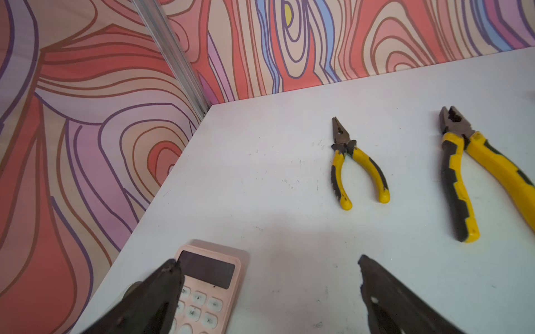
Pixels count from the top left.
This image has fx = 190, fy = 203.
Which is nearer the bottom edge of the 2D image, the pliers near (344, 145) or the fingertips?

The fingertips

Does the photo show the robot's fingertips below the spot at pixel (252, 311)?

No

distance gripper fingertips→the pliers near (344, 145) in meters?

Approx. 0.215 m

